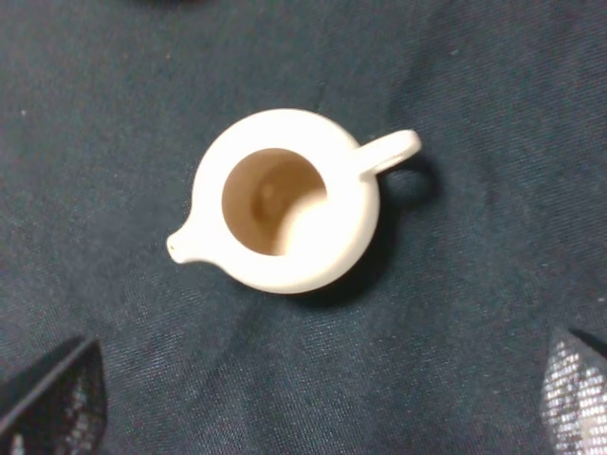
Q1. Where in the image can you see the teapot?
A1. column 285, row 203

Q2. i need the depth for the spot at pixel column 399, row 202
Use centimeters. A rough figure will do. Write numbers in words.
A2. thirty centimetres

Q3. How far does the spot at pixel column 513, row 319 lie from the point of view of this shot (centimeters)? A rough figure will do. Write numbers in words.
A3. twenty-nine centimetres

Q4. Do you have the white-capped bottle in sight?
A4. no

